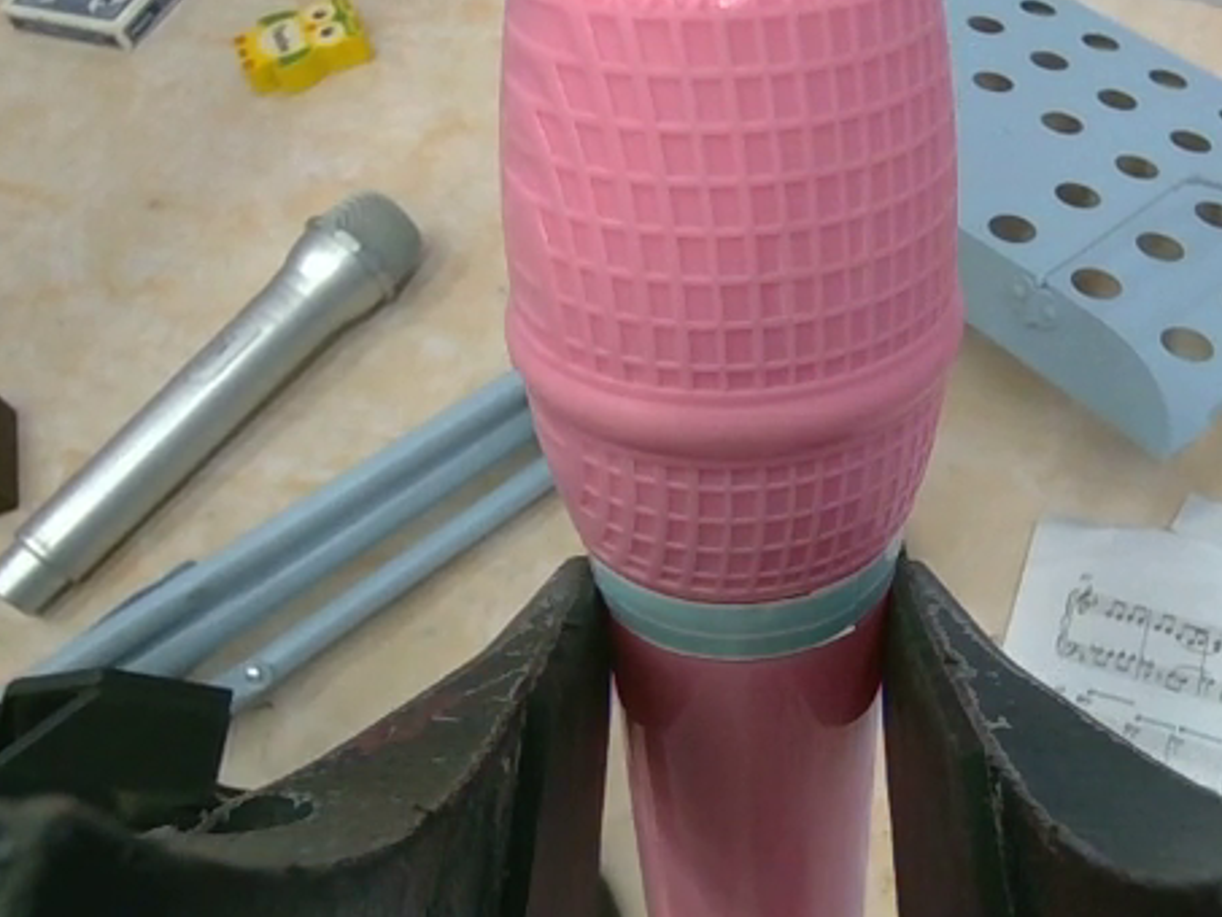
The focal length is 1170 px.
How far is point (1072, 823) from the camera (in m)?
0.069
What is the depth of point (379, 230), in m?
0.536
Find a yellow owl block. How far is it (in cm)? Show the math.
Pixel: (303, 44)
Edge pixels: (243, 72), (360, 18)
Apparent size = √((360 − 243)² + (72 − 18)²) = 129 px
Actual size ≈ 7.2 cm
Depth = focal length × actual size / apparent size = 1170 × 7.2 / 129 = 65.3 cm
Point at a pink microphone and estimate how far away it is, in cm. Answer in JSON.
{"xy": [724, 93], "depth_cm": 8.9}
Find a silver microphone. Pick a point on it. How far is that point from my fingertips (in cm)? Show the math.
Where the fingertips would meet: at (754, 579), depth ≈ 14.9 cm
Silver microphone: at (352, 260), depth ≈ 52.8 cm
Forward = object depth − fingertip depth = 52.8 − 14.9 = 37.9 cm
Right of the fingertips ≈ -19.3 cm
Down from the fingertips ≈ -9.2 cm
Total distance = √(forward² + right² + down²) = √(37.9² + (-19.3)² + (-9.2)²) = 43.5 cm
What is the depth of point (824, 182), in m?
0.094
